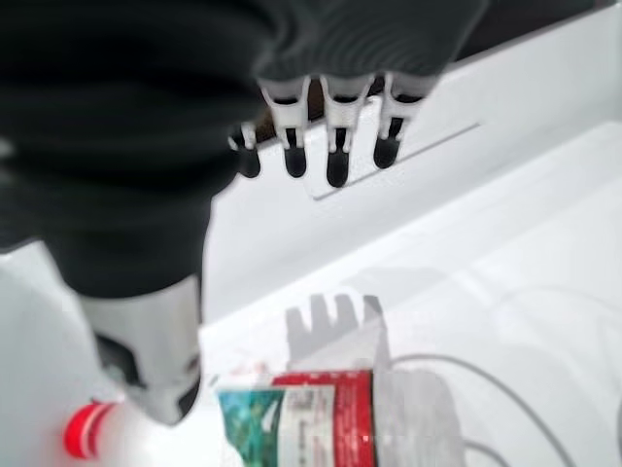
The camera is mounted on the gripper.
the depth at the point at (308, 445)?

12.2 cm.

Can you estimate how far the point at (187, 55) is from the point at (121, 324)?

5.9 cm.

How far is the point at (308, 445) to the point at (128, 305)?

9.3 cm.

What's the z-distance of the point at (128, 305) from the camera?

7.0 cm.

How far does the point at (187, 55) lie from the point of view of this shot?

4.7 cm.

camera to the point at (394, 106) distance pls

13.0 cm.

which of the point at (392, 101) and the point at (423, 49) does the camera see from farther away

The point at (392, 101).

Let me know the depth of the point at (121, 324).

7.3 cm.

